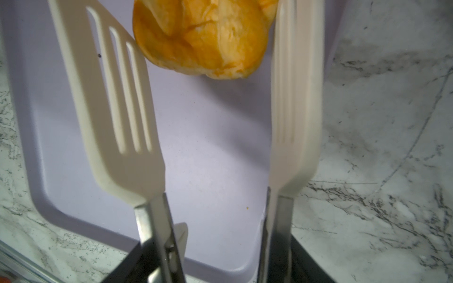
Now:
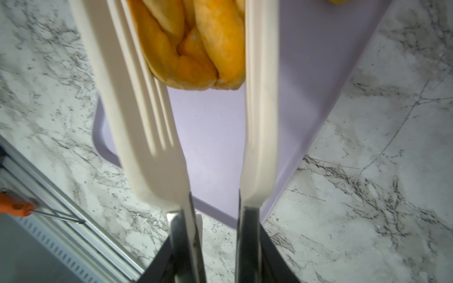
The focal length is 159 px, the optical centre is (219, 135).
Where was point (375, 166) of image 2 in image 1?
[401, 176]
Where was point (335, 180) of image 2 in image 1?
[344, 204]
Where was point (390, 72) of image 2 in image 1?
[398, 33]
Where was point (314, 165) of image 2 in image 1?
[309, 189]
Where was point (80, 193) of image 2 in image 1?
[48, 261]
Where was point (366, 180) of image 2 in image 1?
[390, 197]
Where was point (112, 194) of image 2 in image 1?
[80, 258]
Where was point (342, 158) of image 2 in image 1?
[348, 173]
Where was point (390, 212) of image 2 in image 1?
[438, 236]
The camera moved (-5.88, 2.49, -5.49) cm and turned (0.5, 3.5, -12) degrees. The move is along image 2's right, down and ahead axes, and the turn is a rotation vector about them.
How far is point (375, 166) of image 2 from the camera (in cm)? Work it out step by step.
In image 1: (401, 176)
Lens distortion: small
Corrected for the turn = (401, 176) rotated by (-0.5, -3.5, 12) degrees = (369, 209)
Shift in y = 209 - 166 = 43 px
Pixels from centre = 209 - 135 = 74 px
Depth = (focal length · move down - pixels from centre · move ahead) / shift = (159 · 2.49 - 74 · (-5.49)) / 43 = (395.91 - (-406.26)) / 43 = 802.17 / 43 = 18.7 cm
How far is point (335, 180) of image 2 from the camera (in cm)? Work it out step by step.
In image 1: (344, 204)
Lens distortion: small
Corrected for the turn = (344, 204) rotated by (-0.5, -3.5, 12) degrees = (313, 225)
Shift in y = 225 - 180 = 45 px
Pixels from centre = 225 - 135 = 90 px
Depth = (focal length · move down - pixels from centre · move ahead) / shift = (159 · 2.49 - 90 · (-5.49)) / 45 = (395.91 - (-494.1)) / 45 = 890.01 / 45 = 19.8 cm
